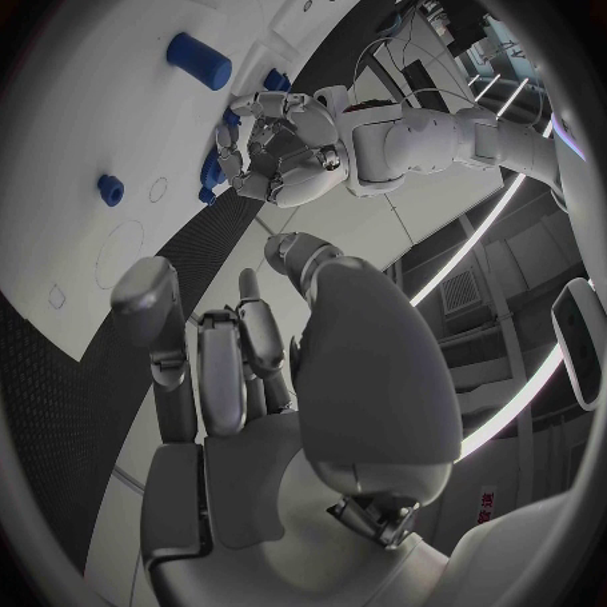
Tell me how far into the scene pixel (222,214) sits, measured from the camera. I need it in cm. Digits only.
Answer: 41.1
If I'm looking through this camera, how far away is pixel (199,207)? I need it in cm. Digits only.
Answer: 24.5
How far is pixel (158,188) to pixel (154,198)? I need it in cm. Digits only.
Answer: 0.8
Checking: how far is pixel (199,207) from pixel (222,214)? I need it in cm. Digits only.
Answer: 18.1
If you measured straight from pixel (451,332) to pixel (322,224) with a ruler, what would you get? I need it in cm. Digits only.
Answer: 271.1
More than 9 cm between the camera and pixel (158,188)? Write 1 for yes and 0 for no.
Answer: 1
